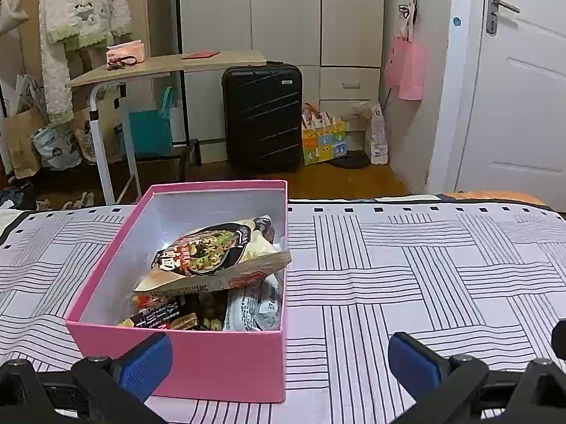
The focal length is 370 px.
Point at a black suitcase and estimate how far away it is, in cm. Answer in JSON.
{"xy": [262, 118], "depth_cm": 160.1}
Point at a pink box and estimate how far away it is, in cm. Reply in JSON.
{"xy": [222, 371], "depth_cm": 31.0}
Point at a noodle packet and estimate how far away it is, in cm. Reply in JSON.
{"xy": [213, 262], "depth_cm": 34.6}
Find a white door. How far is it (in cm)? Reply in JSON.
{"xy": [530, 74], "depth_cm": 113.3}
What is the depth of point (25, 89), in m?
1.393
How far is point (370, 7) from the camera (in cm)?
153.8
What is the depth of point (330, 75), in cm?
173.4
